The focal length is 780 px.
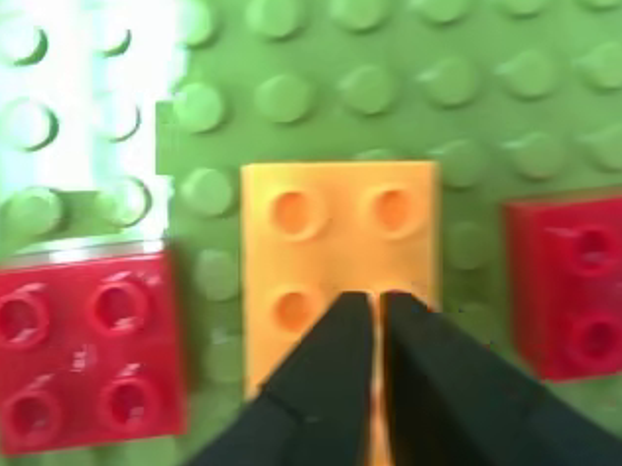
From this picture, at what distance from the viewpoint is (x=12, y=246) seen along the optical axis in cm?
14.8

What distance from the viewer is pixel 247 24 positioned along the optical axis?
0.146 m

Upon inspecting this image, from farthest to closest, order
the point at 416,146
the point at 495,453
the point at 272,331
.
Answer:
the point at 416,146 → the point at 272,331 → the point at 495,453

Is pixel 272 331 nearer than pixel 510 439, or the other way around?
pixel 510 439

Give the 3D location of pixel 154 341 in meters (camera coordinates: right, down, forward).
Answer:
(-0.027, 0.019, 0.136)

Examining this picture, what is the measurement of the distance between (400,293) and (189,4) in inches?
2.87

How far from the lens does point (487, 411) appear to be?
0.232ft

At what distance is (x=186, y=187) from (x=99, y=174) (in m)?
0.017

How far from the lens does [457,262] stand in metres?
0.155

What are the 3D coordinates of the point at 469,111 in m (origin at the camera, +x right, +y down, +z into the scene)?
(0.031, -0.024, 0.151)

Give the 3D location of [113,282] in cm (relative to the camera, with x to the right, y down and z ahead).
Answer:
(-3.3, 0.8, 13.1)

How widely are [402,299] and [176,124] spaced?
6.5 cm

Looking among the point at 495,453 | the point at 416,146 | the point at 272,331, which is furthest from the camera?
the point at 416,146

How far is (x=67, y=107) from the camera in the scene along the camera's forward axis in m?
0.146

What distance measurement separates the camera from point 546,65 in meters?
0.150

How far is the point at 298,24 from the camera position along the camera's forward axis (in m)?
0.146

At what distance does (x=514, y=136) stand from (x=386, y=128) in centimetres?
2.6

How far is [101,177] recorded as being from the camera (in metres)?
0.148

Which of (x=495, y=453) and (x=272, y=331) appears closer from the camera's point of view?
(x=495, y=453)

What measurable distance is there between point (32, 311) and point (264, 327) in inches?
1.57

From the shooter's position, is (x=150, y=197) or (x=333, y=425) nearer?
(x=333, y=425)

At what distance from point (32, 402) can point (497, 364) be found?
88 mm

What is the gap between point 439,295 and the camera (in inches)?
6.12
